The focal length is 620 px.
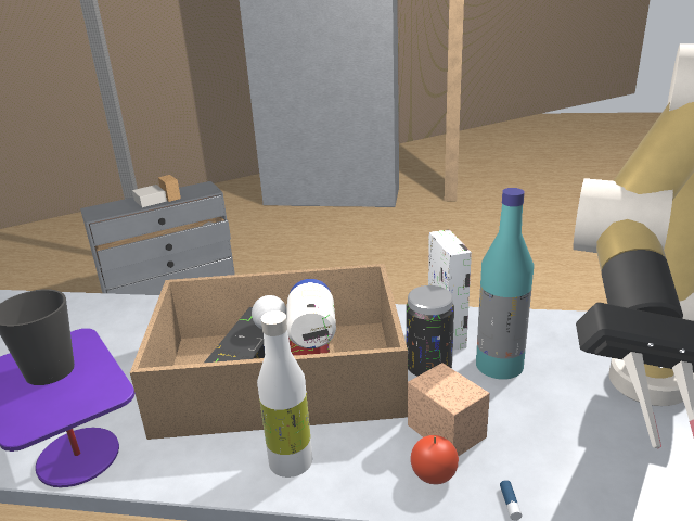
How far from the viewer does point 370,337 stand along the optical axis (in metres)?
1.100

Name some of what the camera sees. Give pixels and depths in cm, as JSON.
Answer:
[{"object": "box", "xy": [448, 407], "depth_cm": 81.4}, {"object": "battery", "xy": [511, 499], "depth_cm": 75.8}, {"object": "jar", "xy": [310, 314], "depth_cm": 90.8}, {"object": "bottle", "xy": [283, 402], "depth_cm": 76.7}]

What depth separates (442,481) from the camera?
0.782 meters

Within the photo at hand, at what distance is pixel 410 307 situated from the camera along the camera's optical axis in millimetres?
953

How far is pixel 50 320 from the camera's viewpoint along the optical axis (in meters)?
0.764

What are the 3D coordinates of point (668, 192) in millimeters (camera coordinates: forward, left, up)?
(689, -355, 75)

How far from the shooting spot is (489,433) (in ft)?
2.886

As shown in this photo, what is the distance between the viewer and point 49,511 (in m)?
1.709

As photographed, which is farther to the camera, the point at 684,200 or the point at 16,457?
the point at 16,457

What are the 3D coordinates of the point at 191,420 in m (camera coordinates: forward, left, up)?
(0.891, 0.222, -0.228)

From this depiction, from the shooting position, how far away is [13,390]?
2.611 feet

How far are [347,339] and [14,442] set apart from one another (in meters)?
0.546

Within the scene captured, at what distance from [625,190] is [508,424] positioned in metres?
0.376

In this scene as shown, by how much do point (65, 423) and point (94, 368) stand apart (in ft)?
0.349

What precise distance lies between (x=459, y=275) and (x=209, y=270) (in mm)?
1773

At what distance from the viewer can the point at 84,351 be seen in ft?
2.841

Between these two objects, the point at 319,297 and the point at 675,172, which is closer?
the point at 675,172

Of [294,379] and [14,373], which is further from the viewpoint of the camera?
[14,373]
